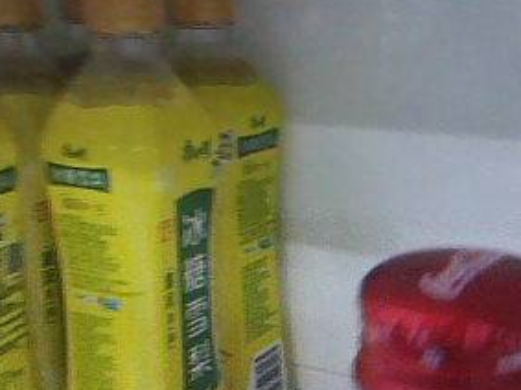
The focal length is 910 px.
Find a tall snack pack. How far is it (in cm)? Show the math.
Pixel: (127, 135)
Endpoints: (58, 253), (211, 246)
Apparent size = √((211 − 58)² + (253 − 246)²) = 153 px
Real size ≈ 6.1 cm
Depth = focal length × real size ÷ apparent size = 910 × 6.1 ÷ 153 = 36.3 cm
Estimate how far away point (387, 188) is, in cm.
44.1
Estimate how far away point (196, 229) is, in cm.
38.3
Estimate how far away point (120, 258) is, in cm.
36.1
